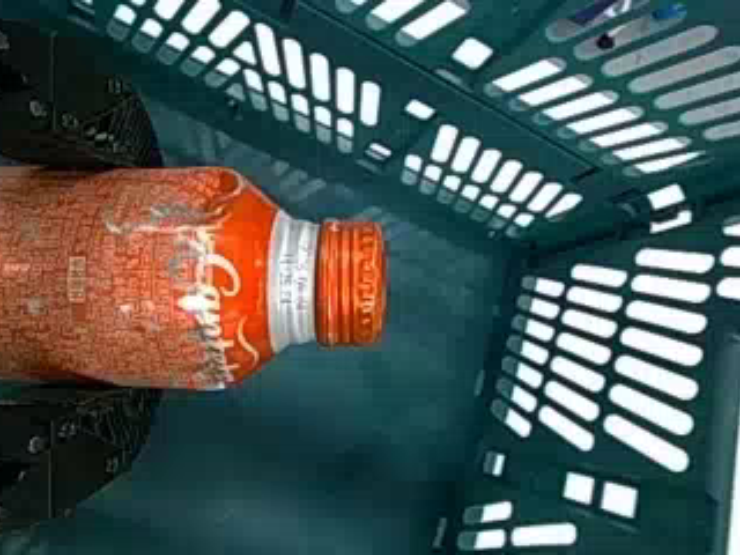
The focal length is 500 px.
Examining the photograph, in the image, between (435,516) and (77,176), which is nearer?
(77,176)

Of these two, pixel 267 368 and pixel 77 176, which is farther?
pixel 267 368

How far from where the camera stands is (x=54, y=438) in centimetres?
11.5

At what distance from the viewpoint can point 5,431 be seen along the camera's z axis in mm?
102

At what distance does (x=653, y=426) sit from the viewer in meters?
0.21

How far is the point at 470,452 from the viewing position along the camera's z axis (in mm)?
310

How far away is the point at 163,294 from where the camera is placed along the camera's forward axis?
12.5cm

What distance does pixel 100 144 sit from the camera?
0.449 feet

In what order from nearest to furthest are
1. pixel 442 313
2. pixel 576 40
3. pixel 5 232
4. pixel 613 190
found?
pixel 5 232 → pixel 576 40 → pixel 613 190 → pixel 442 313

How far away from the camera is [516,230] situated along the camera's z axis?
32.1cm

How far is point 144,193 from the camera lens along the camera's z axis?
0.14m

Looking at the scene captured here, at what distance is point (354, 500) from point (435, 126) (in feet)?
0.70

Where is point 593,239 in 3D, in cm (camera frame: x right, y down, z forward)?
(12.5, -2.2, 28.8)

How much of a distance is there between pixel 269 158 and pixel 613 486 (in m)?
0.24

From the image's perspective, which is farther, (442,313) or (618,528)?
(442,313)

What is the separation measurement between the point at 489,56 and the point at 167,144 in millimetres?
184

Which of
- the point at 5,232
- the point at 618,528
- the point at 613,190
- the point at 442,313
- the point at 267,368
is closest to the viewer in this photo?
the point at 5,232

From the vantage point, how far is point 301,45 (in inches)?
8.70

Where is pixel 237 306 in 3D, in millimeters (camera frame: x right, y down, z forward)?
(-35, 8, 129)

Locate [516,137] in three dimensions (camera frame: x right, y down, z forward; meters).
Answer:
(0.069, -0.066, 0.238)

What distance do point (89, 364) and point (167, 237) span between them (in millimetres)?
44

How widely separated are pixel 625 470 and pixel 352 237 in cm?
16.0
